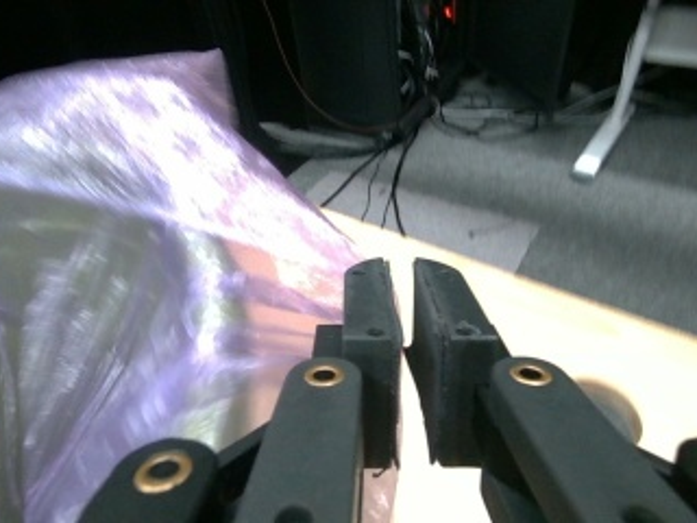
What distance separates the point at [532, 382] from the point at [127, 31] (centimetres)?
150.4 centimetres.

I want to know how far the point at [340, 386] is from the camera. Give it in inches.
2.6 inches.

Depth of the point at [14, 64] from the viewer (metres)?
1.132 metres.

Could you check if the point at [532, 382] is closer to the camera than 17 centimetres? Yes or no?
Yes.

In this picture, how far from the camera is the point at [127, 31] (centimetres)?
128.0 centimetres.

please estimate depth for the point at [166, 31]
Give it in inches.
53.1 inches.

